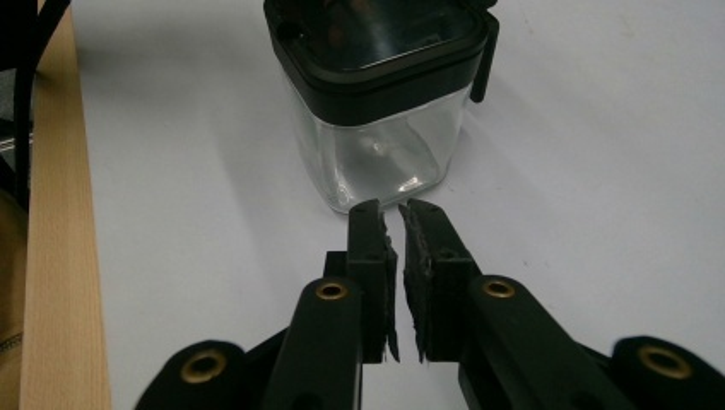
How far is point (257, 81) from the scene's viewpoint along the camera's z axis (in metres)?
0.255

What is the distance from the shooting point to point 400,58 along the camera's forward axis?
125 millimetres

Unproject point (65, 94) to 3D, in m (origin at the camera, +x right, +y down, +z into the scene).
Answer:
(-0.209, -0.078, 0.261)

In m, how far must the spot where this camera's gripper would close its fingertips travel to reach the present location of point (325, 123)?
0.047

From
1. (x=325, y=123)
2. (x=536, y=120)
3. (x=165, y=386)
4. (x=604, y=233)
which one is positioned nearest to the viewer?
(x=165, y=386)

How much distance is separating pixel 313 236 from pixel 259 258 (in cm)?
2.9

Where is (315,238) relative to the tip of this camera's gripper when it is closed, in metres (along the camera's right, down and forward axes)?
(-0.032, 0.010, 0.074)

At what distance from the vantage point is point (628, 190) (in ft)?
0.653

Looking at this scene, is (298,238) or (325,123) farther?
(298,238)

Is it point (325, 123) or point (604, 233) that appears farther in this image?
point (604, 233)

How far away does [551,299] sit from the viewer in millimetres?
167

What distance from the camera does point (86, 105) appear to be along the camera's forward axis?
0.246m

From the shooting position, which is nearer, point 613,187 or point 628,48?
point 613,187

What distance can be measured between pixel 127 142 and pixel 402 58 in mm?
187

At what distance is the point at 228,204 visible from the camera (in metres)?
0.199

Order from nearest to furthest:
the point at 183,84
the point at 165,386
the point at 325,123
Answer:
the point at 165,386, the point at 325,123, the point at 183,84

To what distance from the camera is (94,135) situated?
230 millimetres

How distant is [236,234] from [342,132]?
0.280ft

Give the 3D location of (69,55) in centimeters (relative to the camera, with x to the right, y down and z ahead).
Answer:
(-22.4, -11.4, 28.2)

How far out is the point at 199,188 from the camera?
20.5 cm

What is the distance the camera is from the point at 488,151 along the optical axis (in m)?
0.216

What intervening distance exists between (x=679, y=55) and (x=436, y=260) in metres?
0.310

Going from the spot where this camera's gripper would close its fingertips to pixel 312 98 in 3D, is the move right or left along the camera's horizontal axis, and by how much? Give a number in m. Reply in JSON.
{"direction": "left", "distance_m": 0.026}

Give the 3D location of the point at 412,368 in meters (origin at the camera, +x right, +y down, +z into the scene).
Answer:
(0.021, 0.067, 0.152)

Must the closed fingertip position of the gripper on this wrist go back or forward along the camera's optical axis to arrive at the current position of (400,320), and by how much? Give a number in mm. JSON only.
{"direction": "forward", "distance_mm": 51}

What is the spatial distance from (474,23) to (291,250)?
0.414 feet

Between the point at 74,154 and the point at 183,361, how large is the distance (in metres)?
0.240
